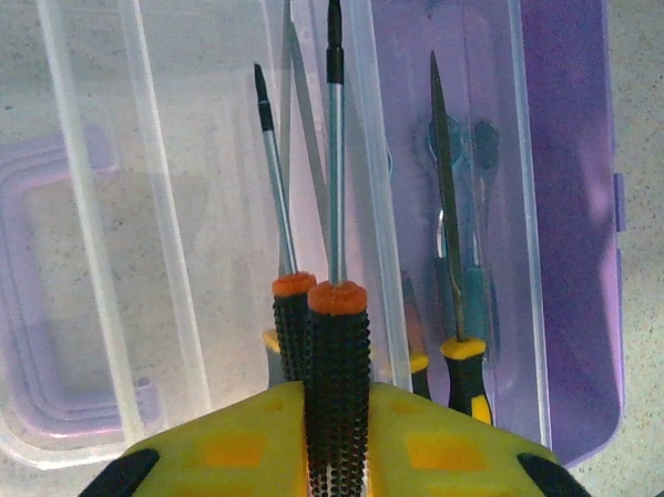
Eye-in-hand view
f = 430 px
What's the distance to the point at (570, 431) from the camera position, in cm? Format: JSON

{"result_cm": 24.0}

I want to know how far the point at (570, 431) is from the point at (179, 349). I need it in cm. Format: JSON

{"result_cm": 21.6}

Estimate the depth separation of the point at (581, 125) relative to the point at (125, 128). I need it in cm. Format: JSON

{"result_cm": 3.3}

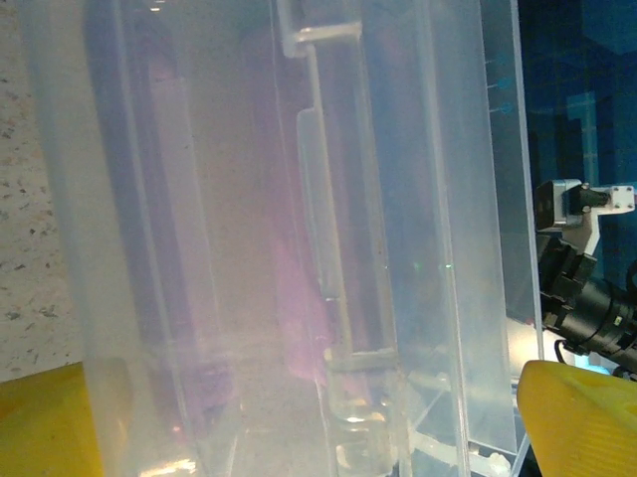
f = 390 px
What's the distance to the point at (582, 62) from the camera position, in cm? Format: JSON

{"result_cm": 53.8}

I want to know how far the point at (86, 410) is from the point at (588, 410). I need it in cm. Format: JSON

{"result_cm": 9.6}

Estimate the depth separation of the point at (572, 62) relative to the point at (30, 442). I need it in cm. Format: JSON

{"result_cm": 48.0}

